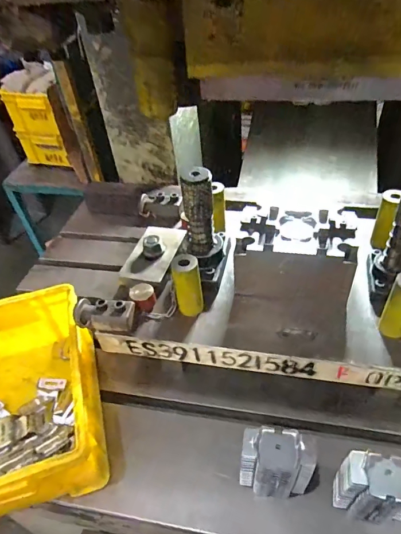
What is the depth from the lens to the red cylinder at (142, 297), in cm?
61.3
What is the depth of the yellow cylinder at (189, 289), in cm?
58.6
